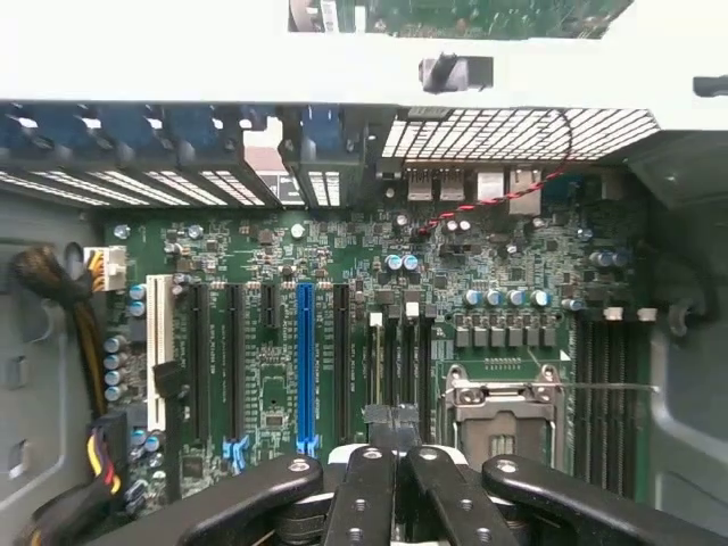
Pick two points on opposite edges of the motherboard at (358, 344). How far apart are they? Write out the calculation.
True size ≈ 31.6 cm
Edges: (107, 353), (643, 334)
Size in pixels = √((643 - 107)² + (353 - 334)²) = 536 px
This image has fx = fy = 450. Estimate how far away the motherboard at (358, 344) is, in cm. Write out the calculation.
Depth = focal length × true size / size in pixels = 450 × 31.6 / 536 = 26.5 cm
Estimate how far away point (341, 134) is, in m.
0.15
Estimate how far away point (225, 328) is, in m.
0.26
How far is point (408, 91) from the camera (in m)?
0.11
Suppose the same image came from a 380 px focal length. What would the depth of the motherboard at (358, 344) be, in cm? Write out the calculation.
Depth = focal length × true size / size in pixels = 380 × 31.6 / 536 = 22.4 cm
